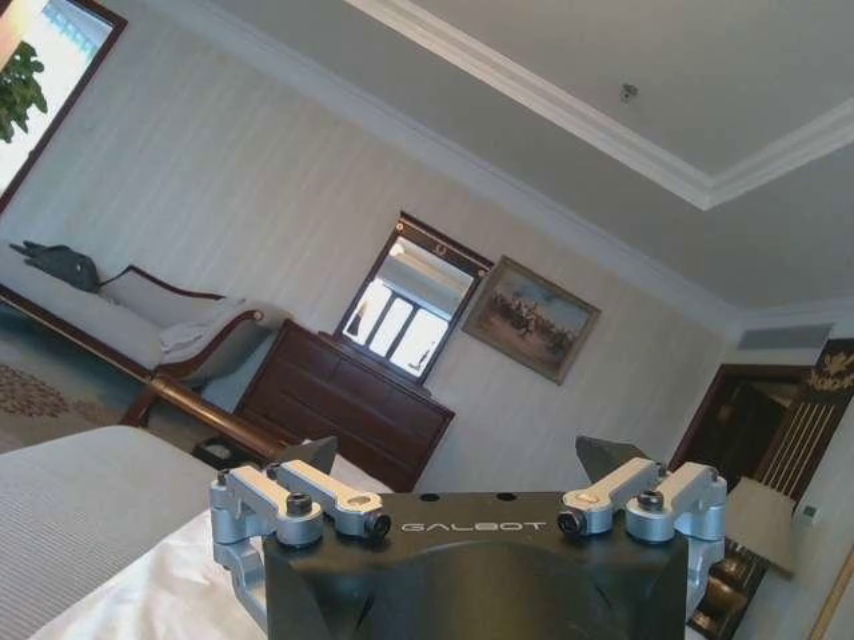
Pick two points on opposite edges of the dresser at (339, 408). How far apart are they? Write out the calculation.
True size ≈ 113.5 cm
Edge pixels: (262, 364), (429, 459)
Apparent size = √((429 - 262)² + (459 - 364)²) = 192 px
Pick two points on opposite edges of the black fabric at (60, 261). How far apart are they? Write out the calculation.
True size ≈ 50.5 cm
Edge pixels: (24, 244), (99, 280)
Apparent size = √((99 - 24)² + (280 - 244)²) = 83 px
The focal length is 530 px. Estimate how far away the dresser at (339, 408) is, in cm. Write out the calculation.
Distance from the camera = focal length × true size / apparent size = 530 × 113.5 / 192 = 313.3 cm
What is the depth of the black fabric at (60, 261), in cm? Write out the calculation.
Distance from the camera = focal length × true size / apparent size = 530 × 50.5 / 83 = 322.5 cm
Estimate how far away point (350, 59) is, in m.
3.28
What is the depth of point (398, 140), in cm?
367.8
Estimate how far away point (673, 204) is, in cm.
290.4
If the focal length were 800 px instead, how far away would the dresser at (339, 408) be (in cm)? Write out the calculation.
Distance from the camera = focal length × true size / apparent size = 800 × 113.5 / 192 = 472.9 cm
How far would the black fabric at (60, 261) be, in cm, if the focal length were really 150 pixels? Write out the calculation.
Distance from the camera = focal length × true size / apparent size = 150 × 50.5 / 83 = 91.3 cm
